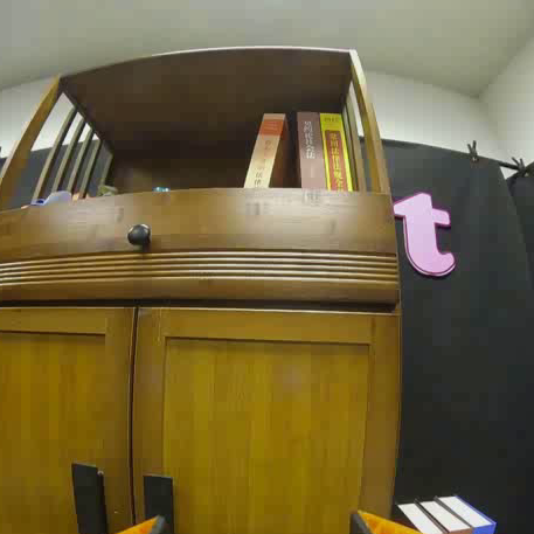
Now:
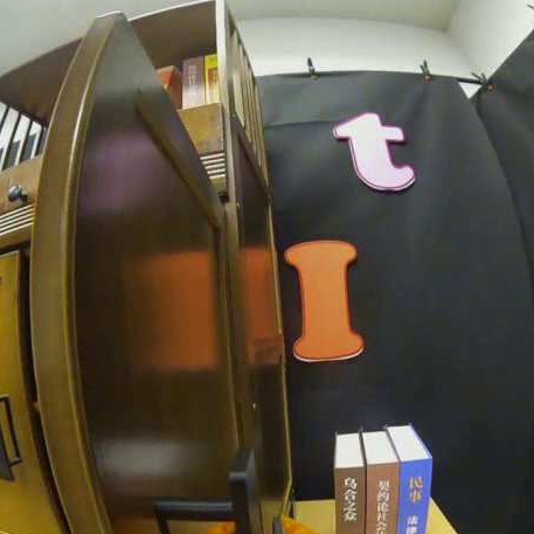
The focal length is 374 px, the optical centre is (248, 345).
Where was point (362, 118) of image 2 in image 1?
[417, 198]
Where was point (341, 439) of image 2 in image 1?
[405, 509]
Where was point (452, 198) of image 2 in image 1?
[484, 288]
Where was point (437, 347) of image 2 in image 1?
[455, 424]
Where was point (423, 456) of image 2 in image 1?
[487, 522]
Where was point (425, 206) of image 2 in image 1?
[461, 294]
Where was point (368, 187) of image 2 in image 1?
[415, 270]
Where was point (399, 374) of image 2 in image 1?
[419, 447]
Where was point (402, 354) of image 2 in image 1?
[425, 429]
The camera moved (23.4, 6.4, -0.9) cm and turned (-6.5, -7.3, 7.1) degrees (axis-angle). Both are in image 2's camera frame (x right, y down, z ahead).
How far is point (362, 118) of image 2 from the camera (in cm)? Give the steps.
Match in image 1: (417, 198)
Lens distortion: too large to triangulate
Depth by eye ≈ 87.6 cm
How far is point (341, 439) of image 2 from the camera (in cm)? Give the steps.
Match in image 1: (405, 509)
Lens distortion: too large to triangulate
Depth by eye ≈ 57.1 cm
